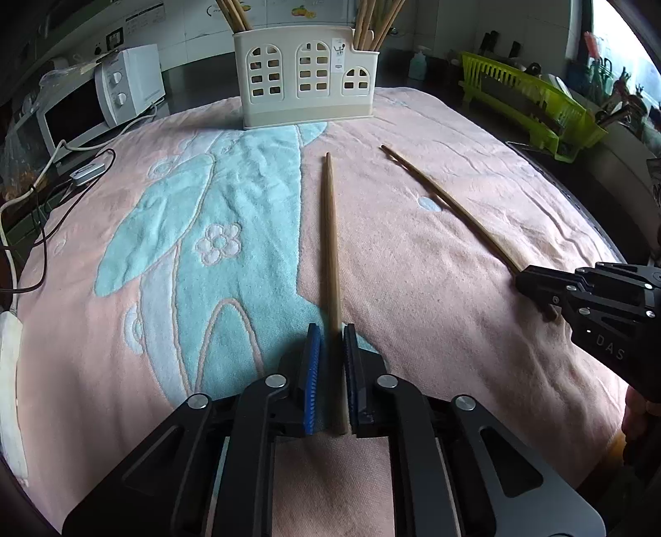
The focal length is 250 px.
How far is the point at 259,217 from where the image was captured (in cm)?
18.6

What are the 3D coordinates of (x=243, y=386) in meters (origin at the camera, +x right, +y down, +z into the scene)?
(-0.045, 0.060, 0.112)

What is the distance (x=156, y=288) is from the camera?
143mm

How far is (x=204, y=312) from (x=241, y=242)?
0.057 meters

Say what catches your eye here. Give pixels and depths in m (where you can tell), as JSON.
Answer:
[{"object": "green dish rack", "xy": [533, 99]}, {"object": "soap bottle", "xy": [418, 62], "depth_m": 0.747}, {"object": "white power strip", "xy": [8, 371]}, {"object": "white microwave", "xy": [82, 107]}, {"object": "cream utensil holder", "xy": [305, 78], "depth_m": 0.264}]

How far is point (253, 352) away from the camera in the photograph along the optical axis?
12.4 cm

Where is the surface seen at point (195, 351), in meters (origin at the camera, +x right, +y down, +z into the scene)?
(-0.076, 0.047, 0.121)

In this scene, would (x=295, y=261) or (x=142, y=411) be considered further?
(x=295, y=261)

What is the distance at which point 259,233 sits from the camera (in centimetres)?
17.6

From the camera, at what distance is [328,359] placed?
4.84 inches

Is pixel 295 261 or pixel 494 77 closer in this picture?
pixel 295 261

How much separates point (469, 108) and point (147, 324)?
85.8 cm

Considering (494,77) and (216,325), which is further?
(494,77)

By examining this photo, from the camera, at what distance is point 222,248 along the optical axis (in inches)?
6.60

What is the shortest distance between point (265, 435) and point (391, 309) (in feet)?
0.336

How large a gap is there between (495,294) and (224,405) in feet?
0.551

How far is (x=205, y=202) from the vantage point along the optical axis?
7.76 inches

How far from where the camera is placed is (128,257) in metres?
0.157
